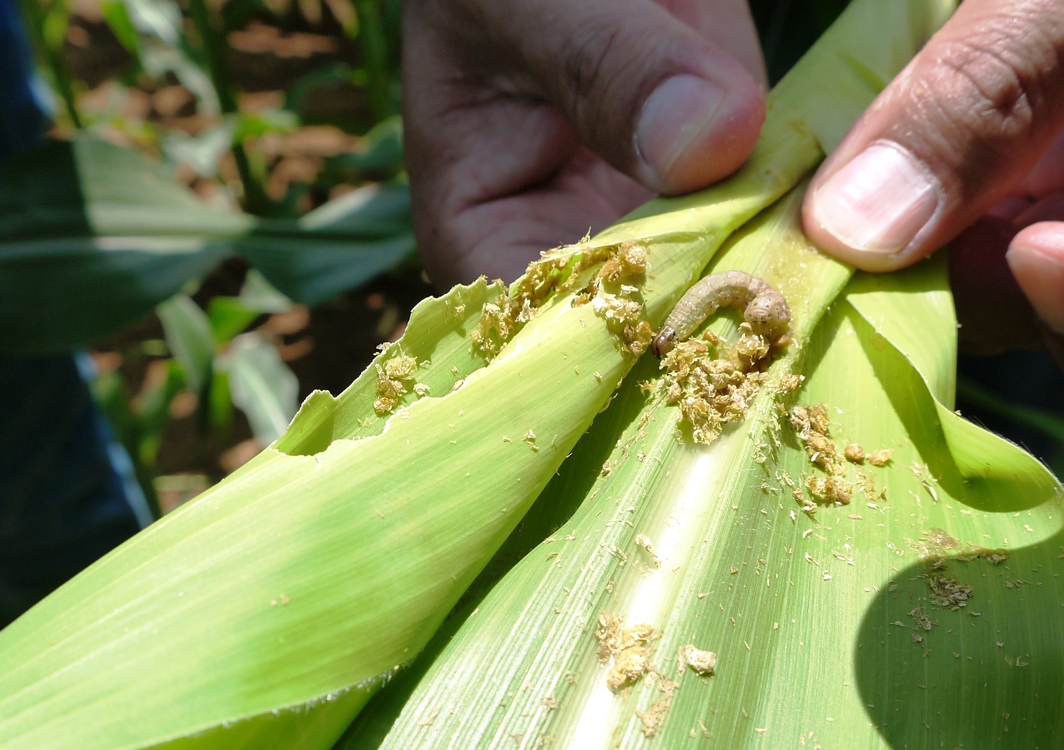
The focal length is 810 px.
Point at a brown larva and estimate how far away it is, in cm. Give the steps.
Position in the image: (722, 295)
Edges: (665, 321), (782, 296)
Size in the image = √((782 - 665)² + (321 - 296)²) = 120 px
Actual size ≈ 1.7 cm
Depth = focal length × actual size / size in the image = 810 × 1.7 / 120 = 11.5 cm
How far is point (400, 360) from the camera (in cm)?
10.2
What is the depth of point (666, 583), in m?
0.093
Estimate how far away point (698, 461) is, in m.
0.103
